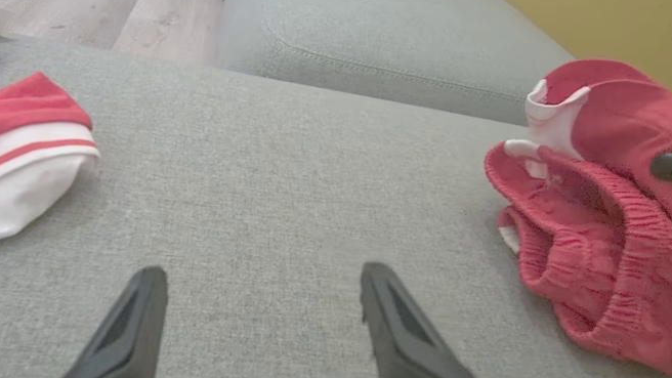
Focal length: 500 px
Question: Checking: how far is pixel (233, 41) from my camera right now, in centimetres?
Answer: 73.6 centimetres

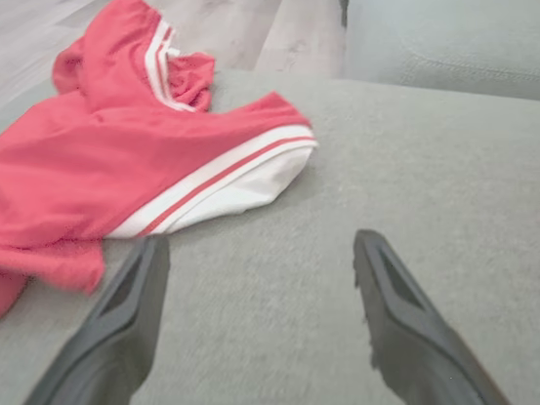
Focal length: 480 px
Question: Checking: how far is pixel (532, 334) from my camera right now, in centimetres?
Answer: 22.6 centimetres

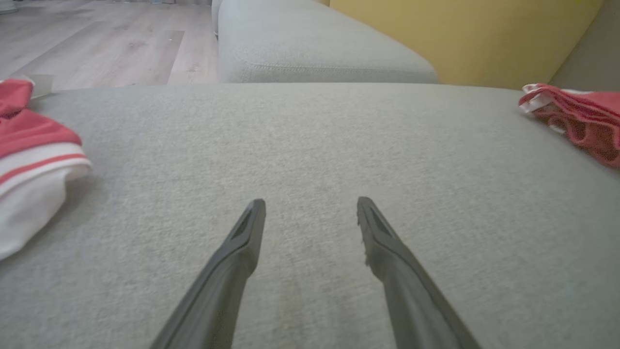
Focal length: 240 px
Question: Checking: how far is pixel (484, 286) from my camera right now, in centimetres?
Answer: 12.9 centimetres

